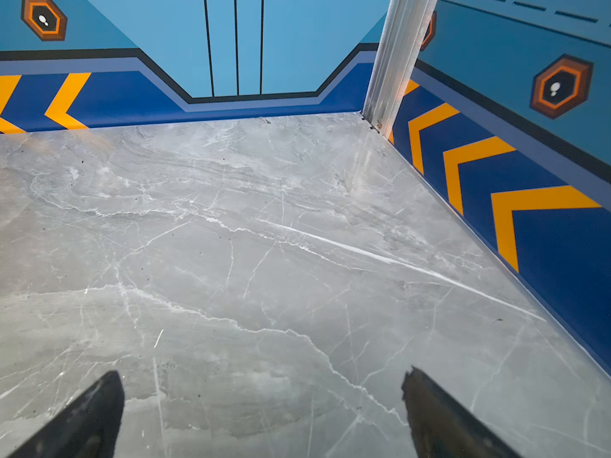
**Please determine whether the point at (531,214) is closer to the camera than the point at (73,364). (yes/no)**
no

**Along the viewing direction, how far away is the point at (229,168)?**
About 317 mm.

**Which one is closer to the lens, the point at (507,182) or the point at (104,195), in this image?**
The point at (104,195) is in front.

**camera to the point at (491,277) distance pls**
261 mm, roughly.

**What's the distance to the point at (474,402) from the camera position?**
Roughly 190 mm.

